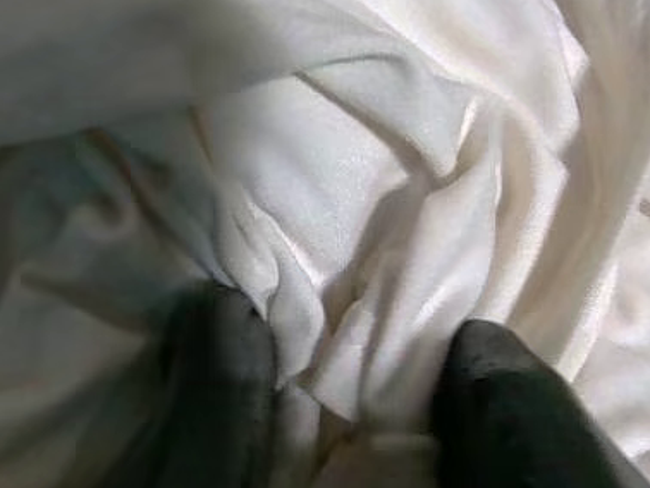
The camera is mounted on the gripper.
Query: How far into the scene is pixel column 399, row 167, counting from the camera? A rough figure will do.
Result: 10 cm
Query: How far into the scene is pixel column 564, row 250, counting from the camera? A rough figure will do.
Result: 11 cm
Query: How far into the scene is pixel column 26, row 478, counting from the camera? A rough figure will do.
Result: 8 cm
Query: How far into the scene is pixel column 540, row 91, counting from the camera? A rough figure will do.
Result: 11 cm
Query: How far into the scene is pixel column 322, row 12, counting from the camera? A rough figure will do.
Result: 9 cm
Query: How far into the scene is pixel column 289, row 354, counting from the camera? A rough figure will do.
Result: 9 cm
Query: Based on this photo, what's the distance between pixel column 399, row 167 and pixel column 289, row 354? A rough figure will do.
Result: 3 cm
